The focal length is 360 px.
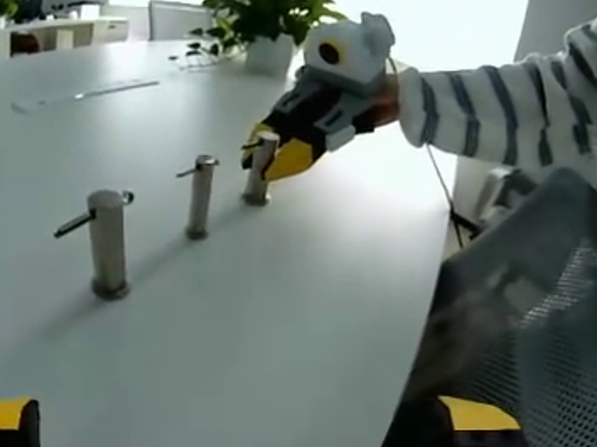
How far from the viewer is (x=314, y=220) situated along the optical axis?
1.095ft

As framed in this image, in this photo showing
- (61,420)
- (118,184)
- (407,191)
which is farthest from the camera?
(407,191)

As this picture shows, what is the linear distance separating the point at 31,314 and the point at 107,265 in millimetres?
57

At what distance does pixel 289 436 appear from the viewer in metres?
0.156

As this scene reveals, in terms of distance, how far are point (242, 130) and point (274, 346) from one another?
0.357 metres

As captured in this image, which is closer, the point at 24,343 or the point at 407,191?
the point at 24,343

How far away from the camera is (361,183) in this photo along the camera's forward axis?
443mm

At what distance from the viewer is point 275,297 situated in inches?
9.30

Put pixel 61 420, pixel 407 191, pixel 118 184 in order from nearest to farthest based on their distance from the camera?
pixel 61 420, pixel 118 184, pixel 407 191

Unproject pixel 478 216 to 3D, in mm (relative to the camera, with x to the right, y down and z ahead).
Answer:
(779, -40, 1411)

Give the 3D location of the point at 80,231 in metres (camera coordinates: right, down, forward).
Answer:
(-0.161, 0.004, 0.231)

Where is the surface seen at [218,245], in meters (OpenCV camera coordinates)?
(-0.060, 0.016, 0.264)

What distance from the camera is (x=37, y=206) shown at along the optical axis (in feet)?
0.785

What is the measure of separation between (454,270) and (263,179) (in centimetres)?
19.9

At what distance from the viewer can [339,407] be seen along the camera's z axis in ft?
0.586

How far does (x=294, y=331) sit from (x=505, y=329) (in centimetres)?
16.0

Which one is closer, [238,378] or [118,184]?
[238,378]

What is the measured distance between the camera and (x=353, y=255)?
0.303 metres

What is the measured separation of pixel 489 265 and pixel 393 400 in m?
0.161

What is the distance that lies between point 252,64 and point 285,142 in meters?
0.732

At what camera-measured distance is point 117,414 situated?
0.445 feet

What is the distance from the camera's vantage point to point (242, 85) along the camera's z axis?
0.757m
